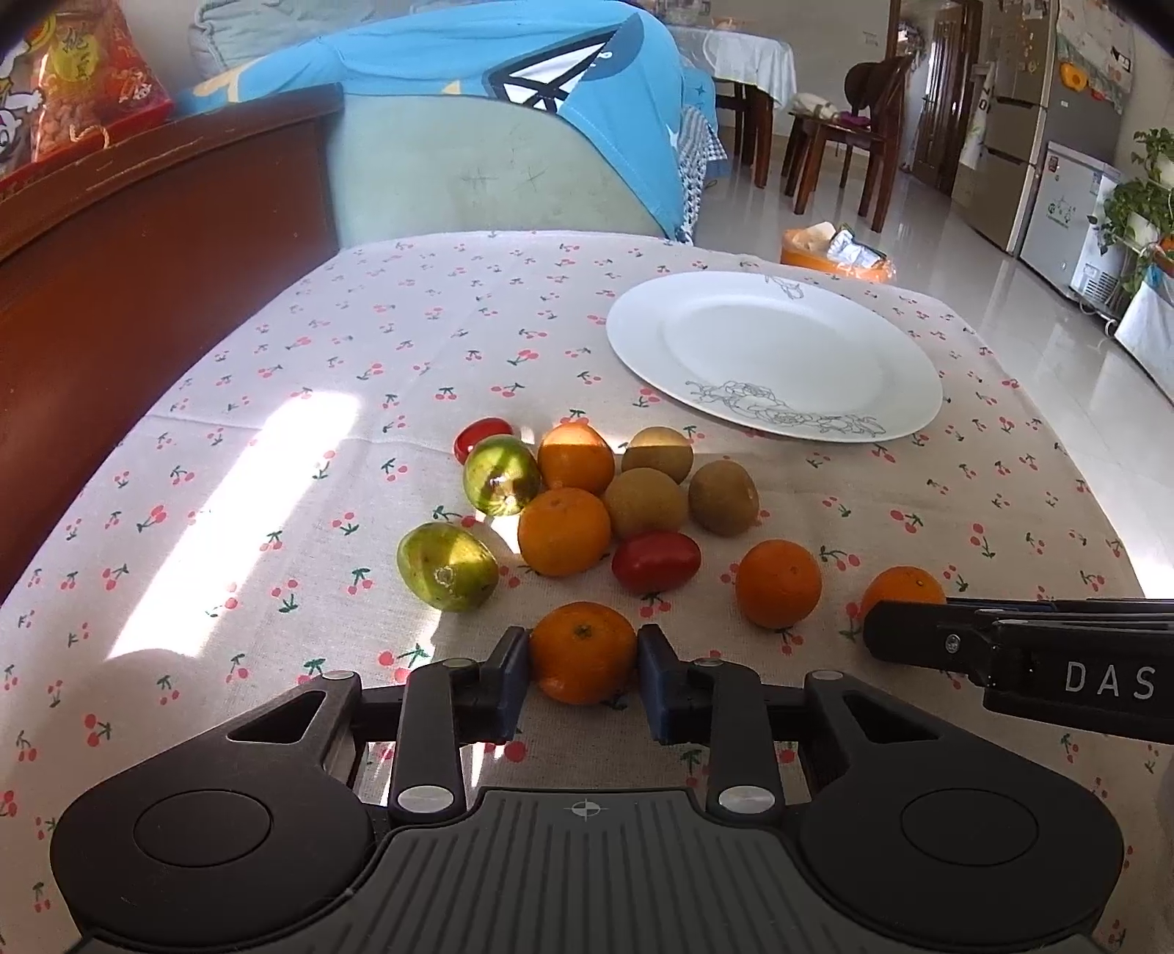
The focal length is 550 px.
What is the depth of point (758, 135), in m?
2.050
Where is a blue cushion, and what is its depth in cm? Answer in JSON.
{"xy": [507, 66], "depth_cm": 33.4}
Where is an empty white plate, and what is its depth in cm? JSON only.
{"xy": [773, 352], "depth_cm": 30.8}
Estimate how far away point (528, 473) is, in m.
0.204
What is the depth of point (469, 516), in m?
0.214
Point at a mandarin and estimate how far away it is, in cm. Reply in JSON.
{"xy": [582, 649], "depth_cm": 14.9}
